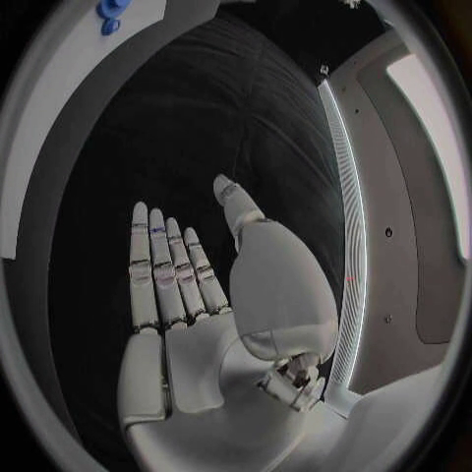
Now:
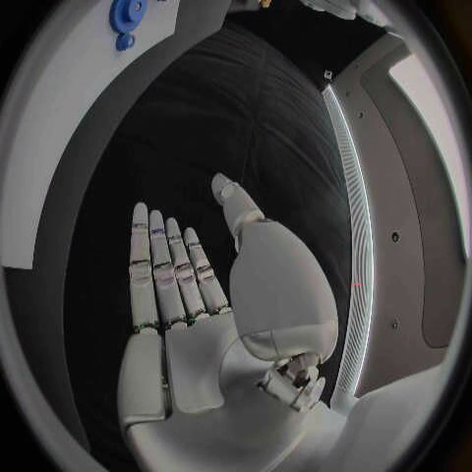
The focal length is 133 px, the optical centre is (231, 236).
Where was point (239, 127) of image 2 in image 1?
[231, 118]
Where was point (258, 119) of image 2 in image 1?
[251, 111]
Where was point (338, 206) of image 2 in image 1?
[332, 200]
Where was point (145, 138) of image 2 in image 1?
[134, 130]
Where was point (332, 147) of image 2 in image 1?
[327, 141]
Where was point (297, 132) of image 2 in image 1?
[291, 125]
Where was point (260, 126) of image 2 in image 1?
[253, 118]
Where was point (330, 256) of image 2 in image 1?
[324, 250]
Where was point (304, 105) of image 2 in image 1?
[299, 99]
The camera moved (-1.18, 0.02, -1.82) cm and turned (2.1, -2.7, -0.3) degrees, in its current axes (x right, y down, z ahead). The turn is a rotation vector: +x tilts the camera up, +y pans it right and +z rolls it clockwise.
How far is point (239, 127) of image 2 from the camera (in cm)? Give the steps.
Same point in image 1: (231, 118)
Lens distortion: too large to triangulate
Depth by eye ≈ 73.7 cm
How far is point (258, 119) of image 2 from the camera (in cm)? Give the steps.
Same point in image 1: (251, 111)
Lens distortion: too large to triangulate
Depth by eye ≈ 81.3 cm
